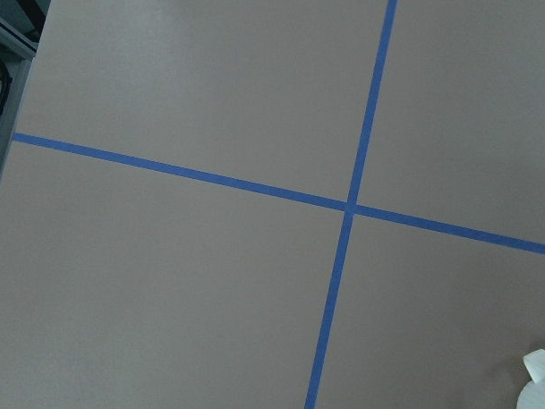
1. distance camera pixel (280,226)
Its depth is about 449 mm.
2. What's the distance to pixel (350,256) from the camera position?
That's 439 mm.
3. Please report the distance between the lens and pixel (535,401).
Around 400 mm.
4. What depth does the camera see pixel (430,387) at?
416 mm from the camera.
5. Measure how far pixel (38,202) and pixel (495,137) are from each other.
Looks like 510 mm.
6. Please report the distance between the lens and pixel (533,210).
429 mm, roughly.
